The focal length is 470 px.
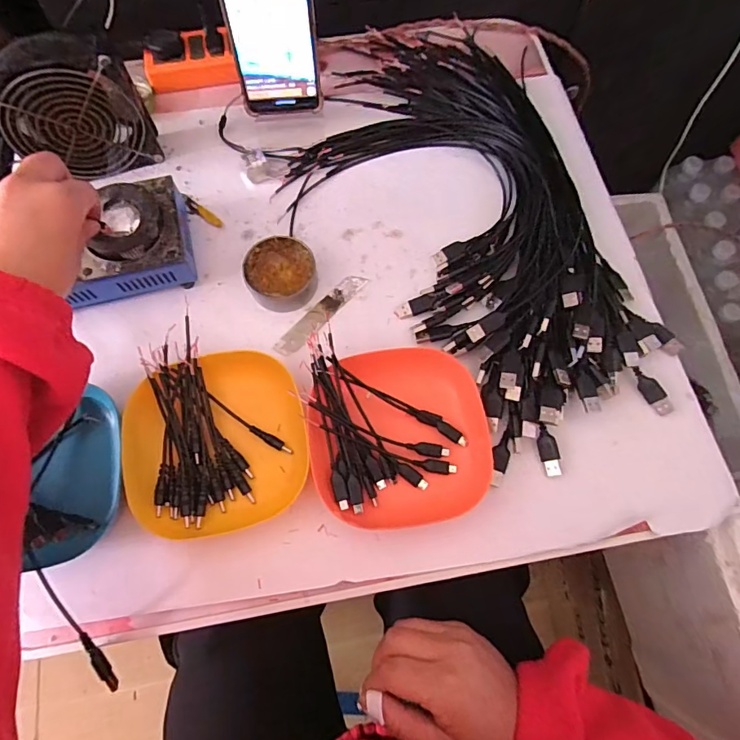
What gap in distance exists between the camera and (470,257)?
0.44 meters

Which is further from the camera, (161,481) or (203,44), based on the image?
(203,44)

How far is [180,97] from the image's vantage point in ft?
1.71

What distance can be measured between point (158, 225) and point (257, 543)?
28.6 centimetres

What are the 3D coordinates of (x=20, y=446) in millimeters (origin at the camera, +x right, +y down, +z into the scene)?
(-207, 45, 277)

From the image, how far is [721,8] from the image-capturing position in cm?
58.3

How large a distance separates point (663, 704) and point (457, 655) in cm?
37.2

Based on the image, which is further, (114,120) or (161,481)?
(114,120)

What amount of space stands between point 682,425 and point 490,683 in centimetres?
26.2

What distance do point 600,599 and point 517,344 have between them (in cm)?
43.0

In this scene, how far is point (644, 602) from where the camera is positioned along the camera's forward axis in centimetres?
51.4

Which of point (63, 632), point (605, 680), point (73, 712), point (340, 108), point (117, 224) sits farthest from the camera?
point (73, 712)

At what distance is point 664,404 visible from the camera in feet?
1.30

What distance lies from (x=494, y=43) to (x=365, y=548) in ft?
1.84

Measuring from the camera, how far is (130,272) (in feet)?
1.32

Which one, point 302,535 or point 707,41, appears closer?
point 302,535

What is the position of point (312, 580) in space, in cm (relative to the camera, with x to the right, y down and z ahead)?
(-4.4, 16.1, 35.7)

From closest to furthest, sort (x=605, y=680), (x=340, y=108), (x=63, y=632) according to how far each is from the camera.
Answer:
1. (x=63, y=632)
2. (x=340, y=108)
3. (x=605, y=680)

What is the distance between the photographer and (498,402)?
15.48 inches

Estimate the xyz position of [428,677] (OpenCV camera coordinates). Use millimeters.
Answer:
(38, 200, 305)

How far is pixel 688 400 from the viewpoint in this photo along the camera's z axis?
15.95 inches

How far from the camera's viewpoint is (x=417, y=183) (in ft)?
1.59

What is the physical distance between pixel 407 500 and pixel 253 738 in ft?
0.84
